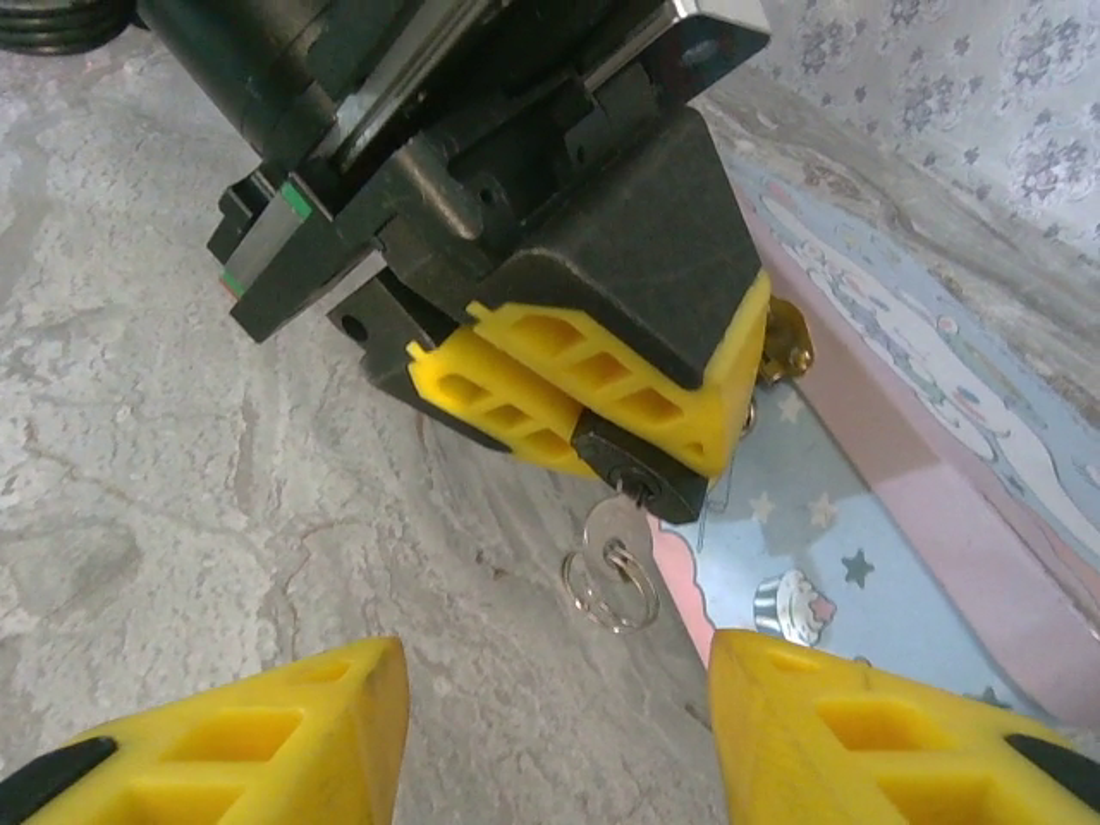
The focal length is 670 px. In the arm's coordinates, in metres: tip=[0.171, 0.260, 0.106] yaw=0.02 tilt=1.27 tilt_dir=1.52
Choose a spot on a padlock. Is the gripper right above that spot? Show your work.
Padlock: at (640, 466)
Going straight down, the gripper lands: below the image
Gap right in the image ≈ 0.018 m
Gap up in the image ≈ 0.045 m
Image right, in the arm's axes = (cos(yaw), sin(yaw)) = (cos(0.02), sin(0.02)) = (1.000, 0.020)
Image up, in the arm's axes = (-sin(yaw), cos(yaw)) = (-0.020, 1.000)
Move = gap right · image right + gap up · image up = 0.018 · (1.000, 0.020) + 0.045 · (-0.020, 1.000) = (0.017, 0.045) m
Goal = tip + move = (0.171, 0.260) + (0.017, 0.045) = (0.188, 0.305) m
Distance to move = √(0.017² + 0.045²) = 0.048 m
Lined up (within 0.02 m)? 0.048 ≥ 0.02, so no
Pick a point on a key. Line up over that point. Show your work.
Key: at (607, 535)
Going straight down, the gripper lands: below the image
Gap right in the image ≈ 0.037 m
Gap up in the image ≈ 0.089 m
Image right, in the arm's axes = (cos(yaw), sin(yaw)) = (cos(0.02), sin(0.02)) = (1.000, 0.020)
Image up, in the arm's axes = (-sin(yaw), cos(yaw)) = (-0.020, 1.000)
Move = gap right · image right + gap up · image up = 0.037 · (1.000, 0.020) + 0.089 · (-0.020, 1.000) = (0.035, 0.090) m
Goal = tip + move = (0.171, 0.260) + (0.035, 0.090) = (0.206, 0.350) m
Distance to move = √(0.035² + 0.090²) = 0.097 m
Lined up before moving (within 0.02 m)? 0.097 ≥ 0.02, so no
